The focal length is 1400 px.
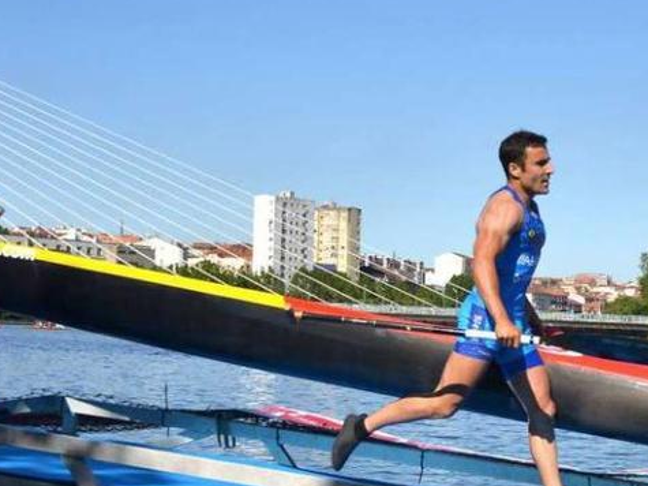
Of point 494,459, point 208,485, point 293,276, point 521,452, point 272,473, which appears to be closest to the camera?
point 272,473

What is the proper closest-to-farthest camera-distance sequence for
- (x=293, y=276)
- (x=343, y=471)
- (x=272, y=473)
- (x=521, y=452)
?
(x=272, y=473) → (x=343, y=471) → (x=521, y=452) → (x=293, y=276)

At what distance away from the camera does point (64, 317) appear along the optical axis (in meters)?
8.42

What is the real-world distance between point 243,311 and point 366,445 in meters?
1.12

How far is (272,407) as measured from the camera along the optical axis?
566 inches

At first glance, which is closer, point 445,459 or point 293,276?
point 445,459

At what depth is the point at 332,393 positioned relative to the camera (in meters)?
39.2

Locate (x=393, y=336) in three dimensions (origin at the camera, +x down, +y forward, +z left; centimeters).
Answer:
(52, 781, -39)

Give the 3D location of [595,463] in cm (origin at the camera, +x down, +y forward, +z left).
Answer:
(322, 2019, -396)

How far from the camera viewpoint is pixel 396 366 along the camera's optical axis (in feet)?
25.7

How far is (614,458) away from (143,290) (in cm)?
1466

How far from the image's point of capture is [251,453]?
1841cm

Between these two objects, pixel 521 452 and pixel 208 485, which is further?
pixel 521 452

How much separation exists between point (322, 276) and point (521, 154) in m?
56.5

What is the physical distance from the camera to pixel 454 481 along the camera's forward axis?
52.5 feet

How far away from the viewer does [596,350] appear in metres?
7.65

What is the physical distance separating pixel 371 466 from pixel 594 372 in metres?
11.0

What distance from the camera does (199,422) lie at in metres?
8.97

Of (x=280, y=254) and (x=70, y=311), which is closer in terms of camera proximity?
(x=70, y=311)

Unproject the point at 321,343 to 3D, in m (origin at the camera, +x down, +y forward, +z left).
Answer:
(0.57, 7.99, 0.02)

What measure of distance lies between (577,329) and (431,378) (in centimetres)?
118

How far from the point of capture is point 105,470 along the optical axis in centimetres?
713

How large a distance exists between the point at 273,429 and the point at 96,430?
9.55 ft
